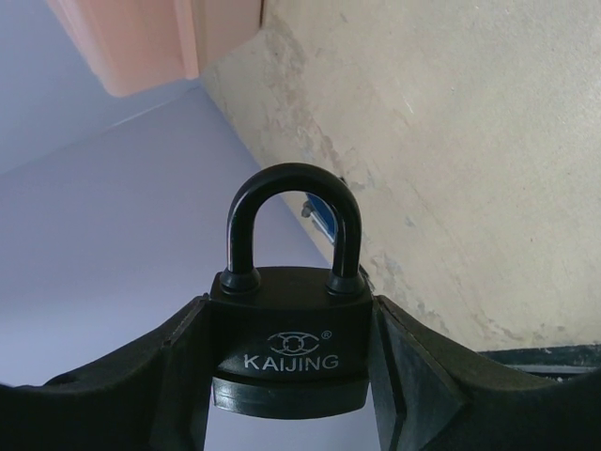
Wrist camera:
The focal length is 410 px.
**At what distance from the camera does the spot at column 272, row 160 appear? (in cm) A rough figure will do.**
76 cm

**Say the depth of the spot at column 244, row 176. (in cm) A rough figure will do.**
87 cm

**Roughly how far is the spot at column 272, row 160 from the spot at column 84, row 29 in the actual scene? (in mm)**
414 mm

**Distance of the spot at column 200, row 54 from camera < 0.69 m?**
yes

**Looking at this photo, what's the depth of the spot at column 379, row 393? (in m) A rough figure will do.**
0.12 m

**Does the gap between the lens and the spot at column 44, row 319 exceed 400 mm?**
yes

